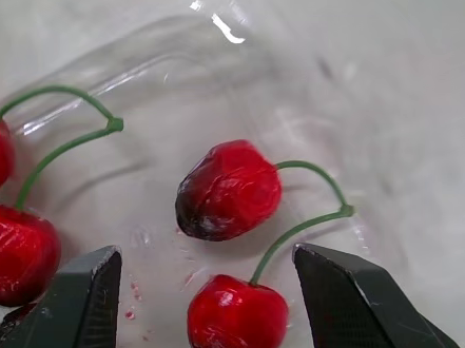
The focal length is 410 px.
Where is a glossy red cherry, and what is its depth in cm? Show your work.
Position in the image: (231, 191)
Edge pixels: (188, 234), (264, 159)
Size in pixels = √((264 - 188)² + (234 - 159)²) = 107 px
Physical size ≈ 3.1 cm
Distance from the camera = focal length · physical size / size in pixels = 410 · 3.1 / 107 = 11.9 cm
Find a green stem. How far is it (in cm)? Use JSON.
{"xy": [346, 210], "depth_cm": 13.4}
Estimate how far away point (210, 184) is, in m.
0.114
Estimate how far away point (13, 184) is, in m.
0.134
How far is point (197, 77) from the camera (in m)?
0.131
